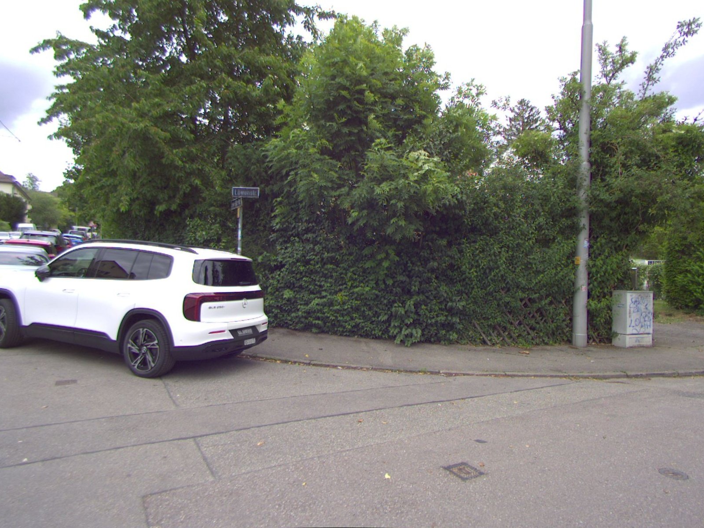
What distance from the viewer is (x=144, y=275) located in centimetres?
551

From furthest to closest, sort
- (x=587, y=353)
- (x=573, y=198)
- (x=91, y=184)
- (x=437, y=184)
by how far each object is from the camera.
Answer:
(x=91, y=184) > (x=573, y=198) > (x=587, y=353) > (x=437, y=184)

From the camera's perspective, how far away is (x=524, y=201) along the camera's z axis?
27.5 ft

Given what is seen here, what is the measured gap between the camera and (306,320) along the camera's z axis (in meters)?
8.87

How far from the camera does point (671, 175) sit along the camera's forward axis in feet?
24.9

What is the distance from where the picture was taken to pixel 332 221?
344 inches

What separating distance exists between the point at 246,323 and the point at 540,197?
6.04 metres

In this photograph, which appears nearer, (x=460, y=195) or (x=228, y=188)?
(x=460, y=195)

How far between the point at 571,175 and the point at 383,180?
4298 mm

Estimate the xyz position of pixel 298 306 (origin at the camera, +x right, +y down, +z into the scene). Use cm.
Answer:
(-108, 82, 865)

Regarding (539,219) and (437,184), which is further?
(539,219)

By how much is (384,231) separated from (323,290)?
164 centimetres

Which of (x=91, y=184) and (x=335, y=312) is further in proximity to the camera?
(x=91, y=184)

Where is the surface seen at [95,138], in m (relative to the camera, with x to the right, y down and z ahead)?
(-5.36, -2.51, 8.98)

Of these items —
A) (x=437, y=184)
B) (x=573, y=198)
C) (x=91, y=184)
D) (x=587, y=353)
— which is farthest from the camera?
(x=91, y=184)

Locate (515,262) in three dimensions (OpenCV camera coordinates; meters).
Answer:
(3.18, -0.03, 8.47)

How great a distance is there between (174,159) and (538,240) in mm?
8082

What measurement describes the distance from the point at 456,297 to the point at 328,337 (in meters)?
2.53

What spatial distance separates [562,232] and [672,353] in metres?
2.81

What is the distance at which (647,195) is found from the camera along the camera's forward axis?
878cm

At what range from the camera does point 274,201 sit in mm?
8830

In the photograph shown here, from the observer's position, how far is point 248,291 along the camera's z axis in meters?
6.14

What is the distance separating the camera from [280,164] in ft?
28.8
